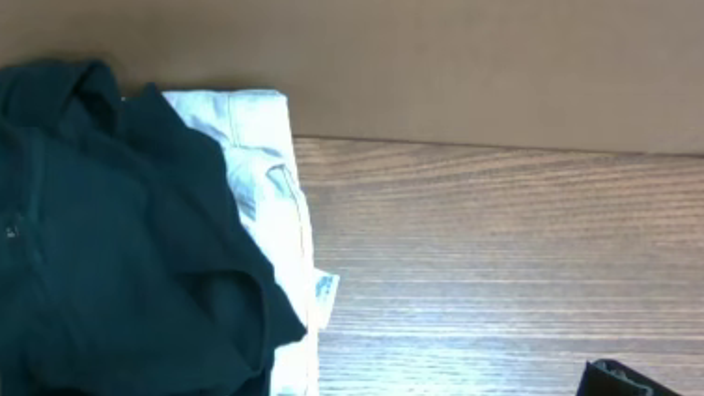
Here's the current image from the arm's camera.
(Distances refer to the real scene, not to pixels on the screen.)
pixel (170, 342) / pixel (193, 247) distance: 54 millimetres.
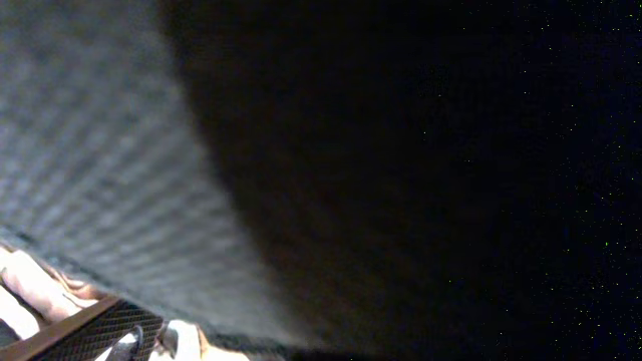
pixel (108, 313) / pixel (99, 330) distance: 4 millimetres.
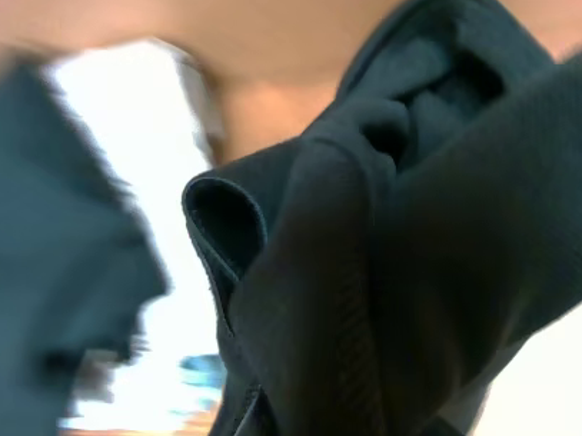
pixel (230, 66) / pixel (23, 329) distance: 237 millimetres.
